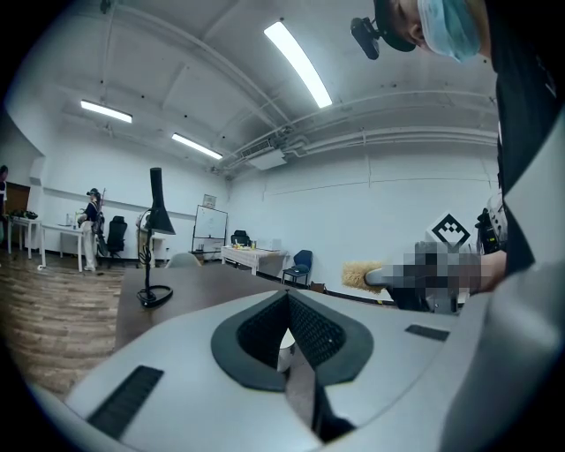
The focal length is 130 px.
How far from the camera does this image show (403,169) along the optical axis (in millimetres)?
1831

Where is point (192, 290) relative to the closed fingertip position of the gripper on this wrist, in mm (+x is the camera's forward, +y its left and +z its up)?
(443, 471, -285)

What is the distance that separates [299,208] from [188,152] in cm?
358.1

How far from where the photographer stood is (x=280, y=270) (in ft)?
9.94

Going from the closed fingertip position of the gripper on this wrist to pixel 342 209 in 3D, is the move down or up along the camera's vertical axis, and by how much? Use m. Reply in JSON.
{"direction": "up", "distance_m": 0.329}

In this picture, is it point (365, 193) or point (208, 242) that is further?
point (208, 242)

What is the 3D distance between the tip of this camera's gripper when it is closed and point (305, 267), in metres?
2.50

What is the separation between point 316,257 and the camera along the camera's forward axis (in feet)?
8.48

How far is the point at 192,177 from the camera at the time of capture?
11.951 ft

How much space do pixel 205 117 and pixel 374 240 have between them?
14.033ft

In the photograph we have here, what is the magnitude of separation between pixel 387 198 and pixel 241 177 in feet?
14.13

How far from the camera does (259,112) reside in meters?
2.08

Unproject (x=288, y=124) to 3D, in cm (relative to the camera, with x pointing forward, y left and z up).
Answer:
(201.6, -7.6, 173.8)

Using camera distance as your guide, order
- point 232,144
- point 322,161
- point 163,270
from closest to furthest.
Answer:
1. point 163,270
2. point 322,161
3. point 232,144

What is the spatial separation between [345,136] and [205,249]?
15.622 ft

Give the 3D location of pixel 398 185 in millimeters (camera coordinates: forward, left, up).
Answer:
(1870, -2016, 674)

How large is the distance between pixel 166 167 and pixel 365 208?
16.660ft

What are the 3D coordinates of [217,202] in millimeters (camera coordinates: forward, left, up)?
(4438, 2364, 768)

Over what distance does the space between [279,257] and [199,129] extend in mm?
3724

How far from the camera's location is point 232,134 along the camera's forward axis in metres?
2.86

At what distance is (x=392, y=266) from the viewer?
0.578ft

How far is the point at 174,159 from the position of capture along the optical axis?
306.1cm

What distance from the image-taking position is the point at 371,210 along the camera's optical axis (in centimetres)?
211.8

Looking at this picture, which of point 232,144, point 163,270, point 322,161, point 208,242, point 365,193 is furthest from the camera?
point 208,242

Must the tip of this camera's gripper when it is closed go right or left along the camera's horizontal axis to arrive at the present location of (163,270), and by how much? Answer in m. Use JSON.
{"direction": "left", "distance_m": 0.849}
